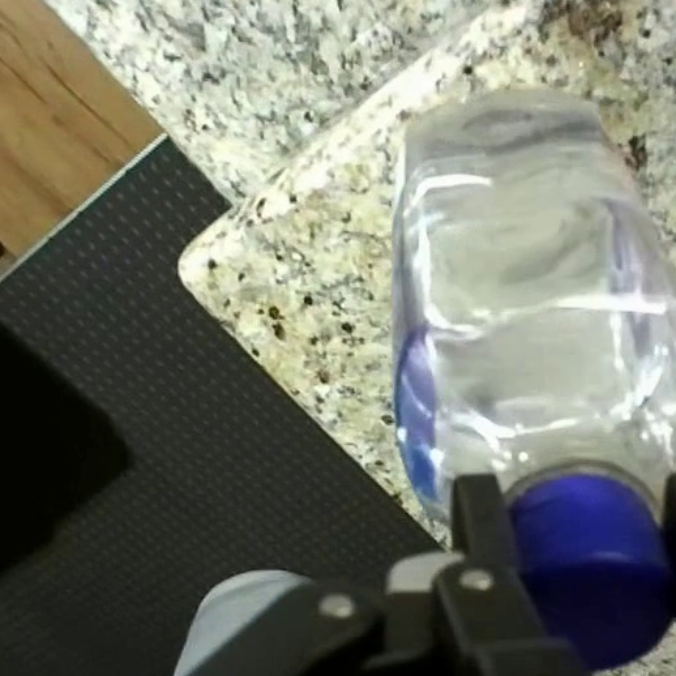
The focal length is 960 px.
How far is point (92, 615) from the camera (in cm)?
203.6
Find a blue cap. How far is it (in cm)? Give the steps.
Position in the image: (595, 570)
Opposite edges: (562, 477), (629, 661)
Size in pixels = sqrt((629 - 562)**2 + (661 - 477)**2) = 196 px
Real size ~ 3.3 cm
Depth = focal length * real size / size in pixels = 960 * 3.3 / 196 = 16.2 cm
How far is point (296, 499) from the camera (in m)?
1.836
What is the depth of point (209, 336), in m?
1.633
